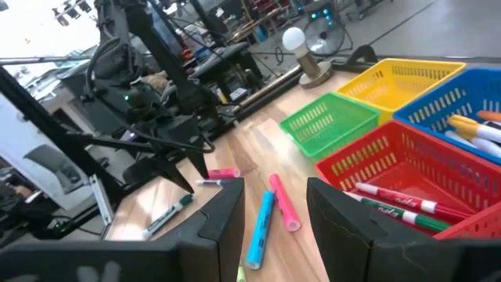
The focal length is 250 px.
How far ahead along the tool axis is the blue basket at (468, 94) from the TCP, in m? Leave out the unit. 0.214
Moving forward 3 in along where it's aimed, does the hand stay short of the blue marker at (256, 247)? Yep.
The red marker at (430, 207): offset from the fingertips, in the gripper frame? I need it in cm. 16.1 to the right / 8.7 down / 10.8 forward
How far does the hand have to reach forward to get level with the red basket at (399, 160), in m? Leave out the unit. 0.191
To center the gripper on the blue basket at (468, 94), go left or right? right
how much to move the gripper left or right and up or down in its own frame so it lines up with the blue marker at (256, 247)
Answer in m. 0.005 to the left / 0.175 down
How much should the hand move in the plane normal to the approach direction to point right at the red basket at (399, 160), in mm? 173 to the right / 76 down
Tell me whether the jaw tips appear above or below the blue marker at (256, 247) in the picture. Above.
